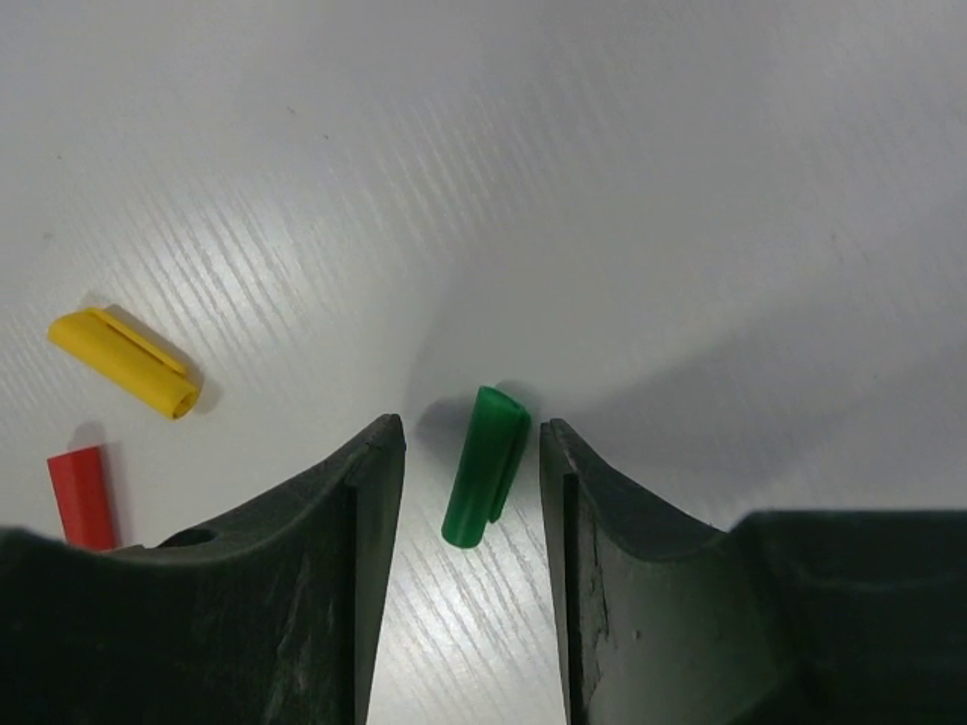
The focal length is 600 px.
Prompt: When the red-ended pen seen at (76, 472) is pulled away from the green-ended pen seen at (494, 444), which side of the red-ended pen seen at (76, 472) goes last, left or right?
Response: right

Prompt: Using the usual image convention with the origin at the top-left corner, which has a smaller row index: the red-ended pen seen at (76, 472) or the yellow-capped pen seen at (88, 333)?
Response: the yellow-capped pen

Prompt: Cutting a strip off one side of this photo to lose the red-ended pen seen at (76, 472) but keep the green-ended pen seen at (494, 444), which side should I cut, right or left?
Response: left

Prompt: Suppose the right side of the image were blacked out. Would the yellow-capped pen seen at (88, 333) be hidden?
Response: no

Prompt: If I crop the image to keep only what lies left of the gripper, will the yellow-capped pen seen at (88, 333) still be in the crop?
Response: yes

